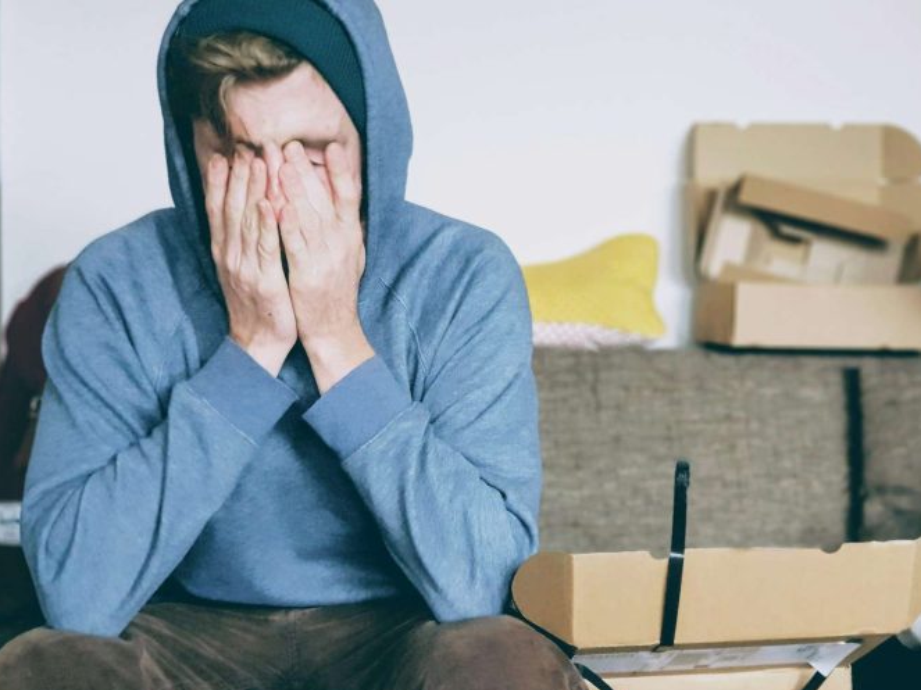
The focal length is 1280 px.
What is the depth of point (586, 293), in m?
2.109
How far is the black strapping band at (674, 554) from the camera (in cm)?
110.0
